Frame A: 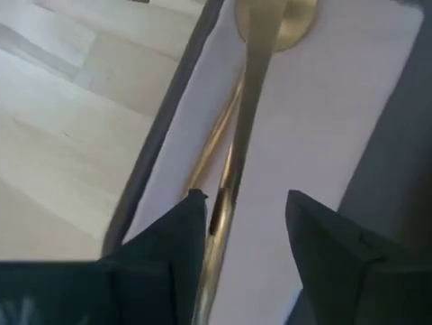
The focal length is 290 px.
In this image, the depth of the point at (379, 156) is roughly 6.8 inches.
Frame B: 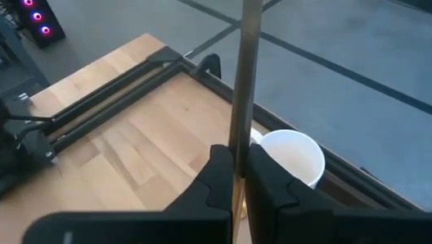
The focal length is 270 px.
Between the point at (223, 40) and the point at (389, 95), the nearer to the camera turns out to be the point at (389, 95).
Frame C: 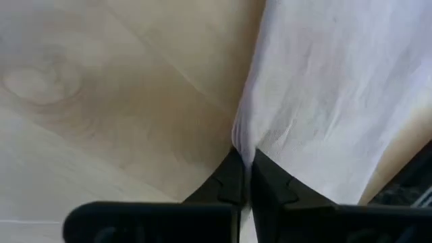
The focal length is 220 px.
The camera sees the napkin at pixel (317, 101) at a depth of 4.8 inches.
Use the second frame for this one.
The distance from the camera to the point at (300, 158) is 13.8 inches.
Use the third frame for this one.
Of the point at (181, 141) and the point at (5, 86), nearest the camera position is the point at (5, 86).
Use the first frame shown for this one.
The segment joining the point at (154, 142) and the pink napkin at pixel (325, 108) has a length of 4.4 inches.
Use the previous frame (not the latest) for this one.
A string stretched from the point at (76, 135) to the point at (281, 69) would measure 65.6 inches.
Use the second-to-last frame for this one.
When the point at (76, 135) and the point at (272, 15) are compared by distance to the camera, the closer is the point at (76, 135).
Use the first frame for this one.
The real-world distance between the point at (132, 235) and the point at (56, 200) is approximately 2.9 inches.
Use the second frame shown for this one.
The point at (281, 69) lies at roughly 75.9 inches from the camera.
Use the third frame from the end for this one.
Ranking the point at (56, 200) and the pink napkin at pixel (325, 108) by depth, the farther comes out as the point at (56, 200).
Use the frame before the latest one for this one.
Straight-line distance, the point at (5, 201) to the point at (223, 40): 81.7 inches.
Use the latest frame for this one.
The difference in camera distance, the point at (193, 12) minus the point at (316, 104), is -1.7 inches.
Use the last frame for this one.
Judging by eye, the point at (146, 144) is 3.5 inches from the camera.
